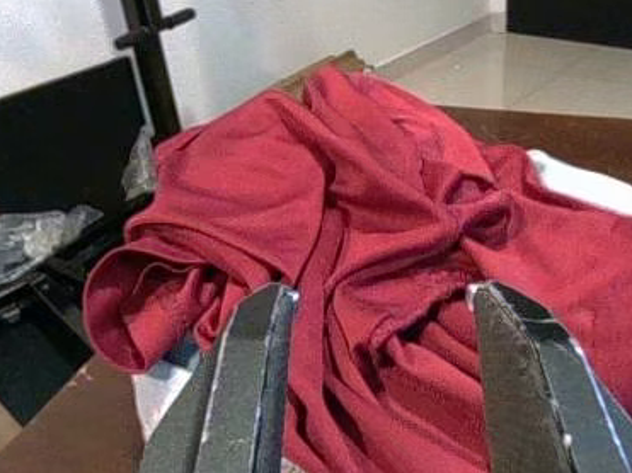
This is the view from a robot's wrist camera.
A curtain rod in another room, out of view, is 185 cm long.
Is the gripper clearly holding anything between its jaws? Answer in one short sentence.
No, the jaws are open and nothing is clearly gripped between them.
For my depth test, please say which of the red cloth @ (x=387, y=233) and the spot at (x=227, y=182) is the farther object. Answer in JSON.
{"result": "spot at (x=227, y=182)"}
how far the spot at (x=423, y=133) from the red cloth @ (x=387, y=233)
Measure in cm. Answer in JSON.
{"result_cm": 9.5}
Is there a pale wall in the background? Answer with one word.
Yes
Along the optical axis, what's the offset from the spot at (x=515, y=461) to the spot at (x=423, y=133)? Measure in cm. Answer in JSON.
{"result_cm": 29.1}
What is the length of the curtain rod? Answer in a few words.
185 cm
Estimate, in the real 3D scene, the distance from the spot at (x=496, y=465) to the spot at (x=513, y=298). Measure in cm. Answer in JSON.
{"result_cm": 2.3}
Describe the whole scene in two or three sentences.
A crumpled red garment or cloth lies on a brown surface, with something white partly visible beneath it. Two dark gripper jaws reach in from the bottom of the view. Behind are a pale wall, a shiny tiled floor, and on the left some dark objects with clear plastic.
